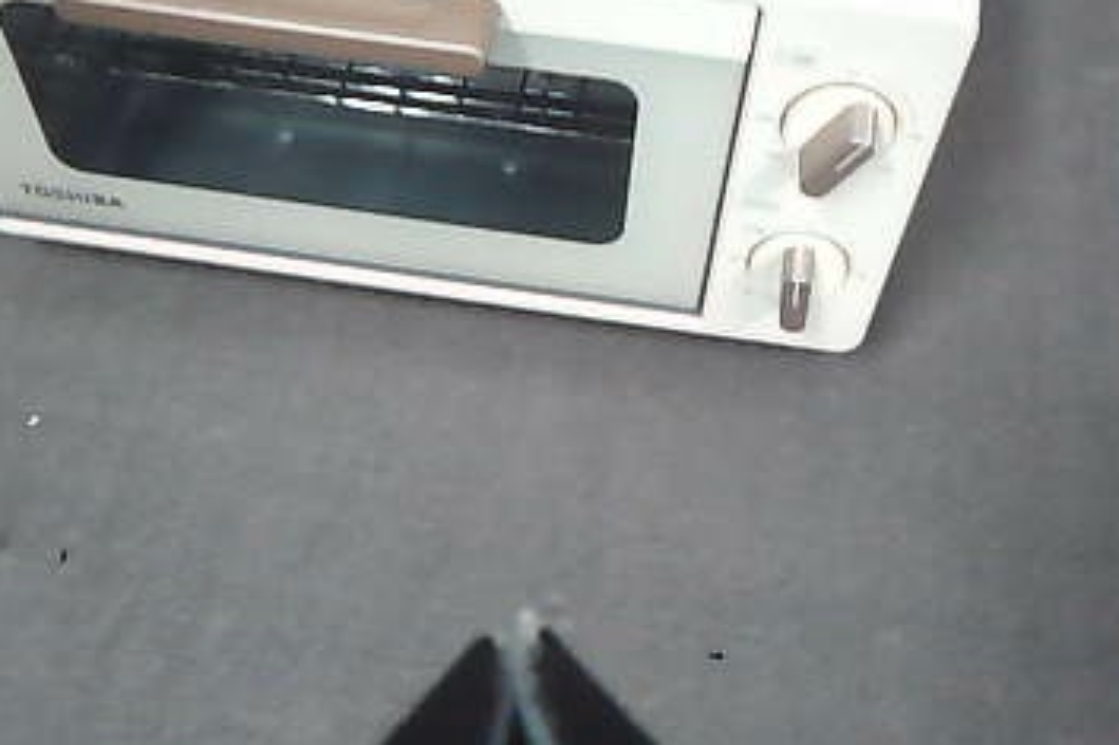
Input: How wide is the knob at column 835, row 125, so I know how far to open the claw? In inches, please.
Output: 1.3in
